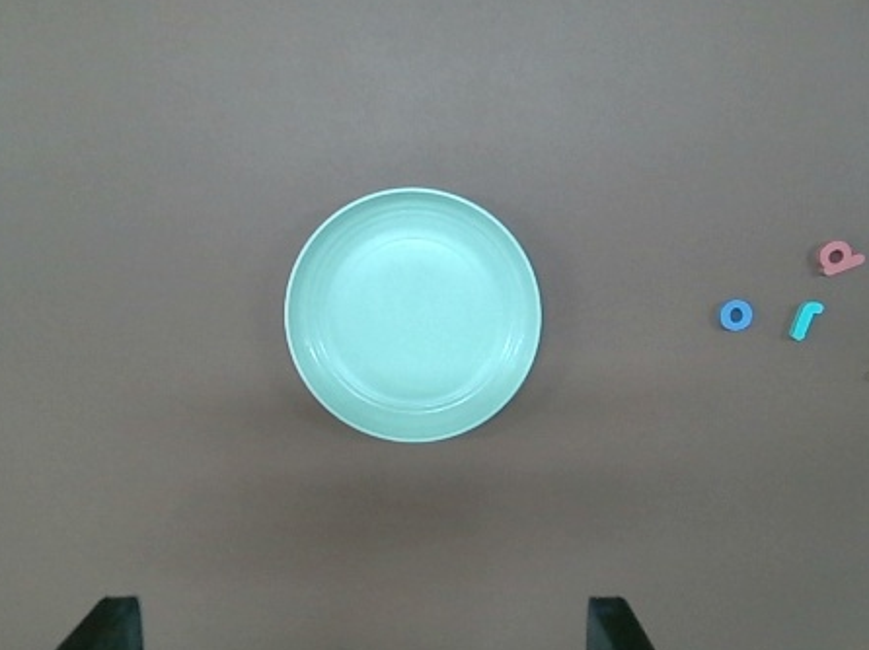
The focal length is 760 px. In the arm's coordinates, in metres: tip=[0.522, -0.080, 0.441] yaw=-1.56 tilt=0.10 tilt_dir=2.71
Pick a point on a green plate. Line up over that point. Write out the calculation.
Green plate: at (412, 304)
Where the gripper would land: (426, 307)
Offset right in the picture ~ -0.011 m
Offset up in the picture ~ 0.002 m
Picture right, in the arm's axes = (cos(yaw), sin(yaw)) = (cos(-1.56), sin(-1.56)) = (0.011, -1.000)
Picture up, in the arm's axes = (-sin(yaw), cos(yaw)) = (1.000, 0.011)
Move = offset right * picture right + offset up * picture up = -0.011 * (0.011, -1.000) + 0.002 * (1.000, 0.011) = (0.002, 0.011) m
Target = tip + move = (0.522, -0.080) + (0.002, 0.011) = (0.524, -0.069) m
Distance to move = sqrt(0.002**2 + 0.011**2) = 0.011 m
Lined up before the move (within 0.02 m)? 0.011 < 0.02, so yes
